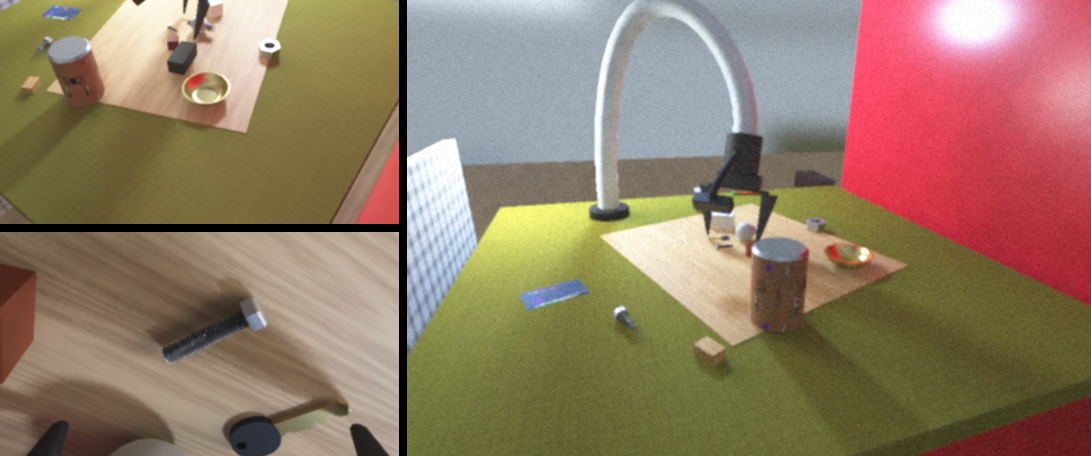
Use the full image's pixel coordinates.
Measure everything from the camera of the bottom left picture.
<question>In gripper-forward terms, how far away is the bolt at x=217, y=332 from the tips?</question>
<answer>Looks like 0.7 cm.</answer>
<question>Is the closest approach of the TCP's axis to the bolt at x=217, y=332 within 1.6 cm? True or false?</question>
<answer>false</answer>
